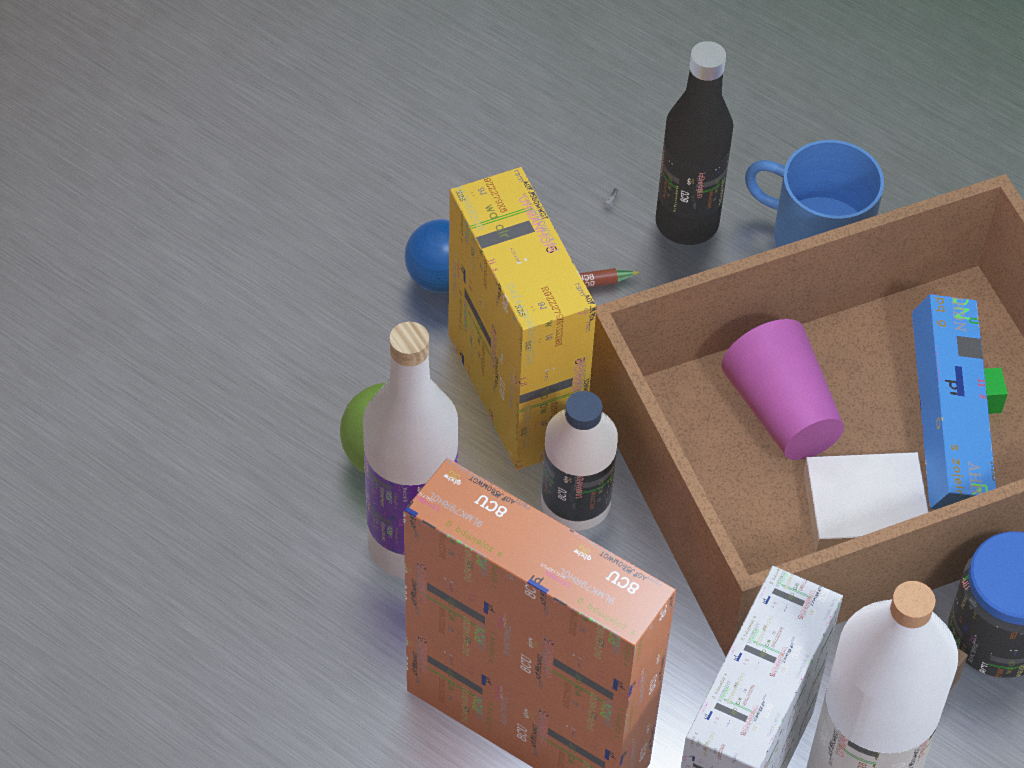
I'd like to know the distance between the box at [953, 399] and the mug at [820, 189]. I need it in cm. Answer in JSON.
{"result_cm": 29}
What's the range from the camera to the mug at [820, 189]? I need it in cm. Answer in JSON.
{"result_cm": 248}
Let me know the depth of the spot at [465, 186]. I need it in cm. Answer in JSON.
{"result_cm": 223}
